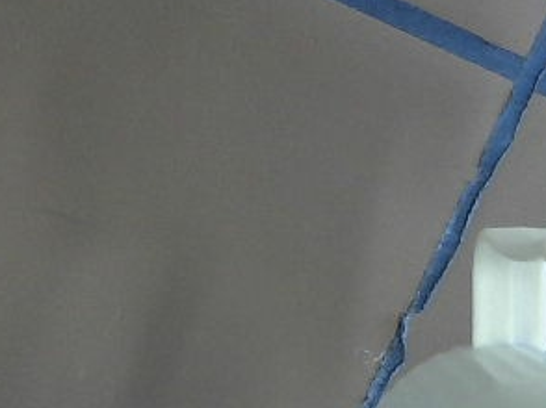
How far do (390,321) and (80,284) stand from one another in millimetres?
120

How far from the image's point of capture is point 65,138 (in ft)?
1.01

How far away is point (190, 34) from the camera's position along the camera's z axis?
30.3cm

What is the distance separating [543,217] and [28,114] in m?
0.20

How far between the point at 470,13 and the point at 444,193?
6.9 centimetres

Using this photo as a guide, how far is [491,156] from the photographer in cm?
33.0

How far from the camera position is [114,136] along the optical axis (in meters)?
0.31

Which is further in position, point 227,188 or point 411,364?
point 411,364

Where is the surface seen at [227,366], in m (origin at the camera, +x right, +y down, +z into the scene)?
(-0.017, 0.063, 0.340)

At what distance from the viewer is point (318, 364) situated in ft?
1.13

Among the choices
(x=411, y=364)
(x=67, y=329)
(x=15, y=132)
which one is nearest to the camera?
(x=15, y=132)

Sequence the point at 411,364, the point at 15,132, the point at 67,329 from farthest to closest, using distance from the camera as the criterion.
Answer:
the point at 411,364, the point at 67,329, the point at 15,132

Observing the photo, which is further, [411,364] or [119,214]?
[411,364]

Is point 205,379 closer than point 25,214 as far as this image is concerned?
No

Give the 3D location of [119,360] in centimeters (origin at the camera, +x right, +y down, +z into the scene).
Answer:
(-5.7, 5.9, 33.3)

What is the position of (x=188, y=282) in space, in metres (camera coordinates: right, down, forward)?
(-0.031, 0.030, 0.328)

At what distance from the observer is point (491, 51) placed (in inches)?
12.48

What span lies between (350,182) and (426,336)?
0.240ft

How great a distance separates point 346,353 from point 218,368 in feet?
0.17

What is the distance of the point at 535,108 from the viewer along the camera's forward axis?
12.85 inches

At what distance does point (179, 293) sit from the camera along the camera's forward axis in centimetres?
32.9

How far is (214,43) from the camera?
0.998ft

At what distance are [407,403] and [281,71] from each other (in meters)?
0.14
